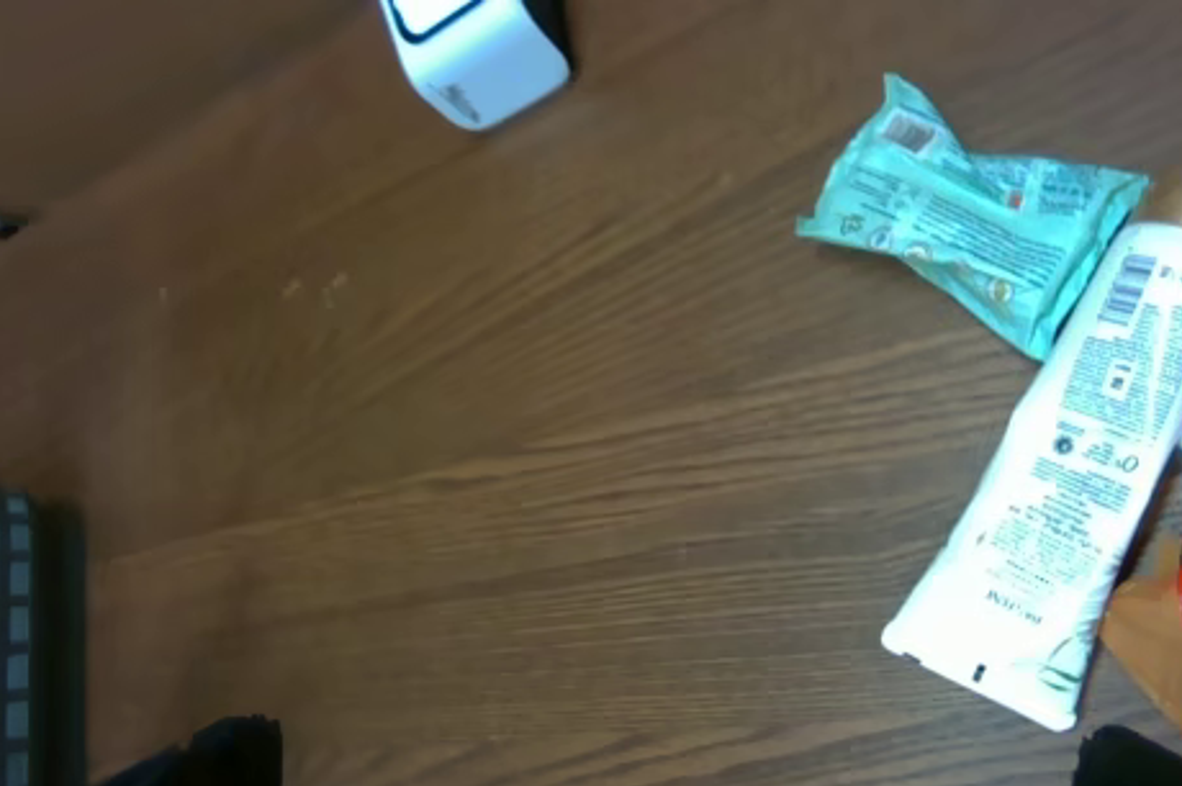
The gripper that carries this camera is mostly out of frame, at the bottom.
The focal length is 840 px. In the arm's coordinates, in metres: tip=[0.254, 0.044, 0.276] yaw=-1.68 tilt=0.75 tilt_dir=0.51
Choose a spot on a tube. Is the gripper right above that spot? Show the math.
Tube: at (998, 620)
Where the gripper would land: (993, 648)
Offset right in the picture ≈ 0.003 m
Offset up in the picture ≈ 0.011 m
Picture right, in the arm's axes = (cos(yaw), sin(yaw)) = (cos(-1.68), sin(-1.68)) = (-0.109, -0.994)
Picture up, in the arm's axes = (-sin(yaw), cos(yaw)) = (0.994, -0.109)
Move = offset right · picture right + offset up · picture up = 0.003 · (-0.109, -0.994) + 0.011 · (0.994, -0.109) = (0.011, -0.004) m
Target = tip + move = (0.254, 0.044) + (0.011, -0.004) = (0.265, 0.040) m
Length of the move = √(0.011² + (-0.004)²) = 0.012 m
Lined up (within 0.02 m)? 0.012 < 0.02, so yes
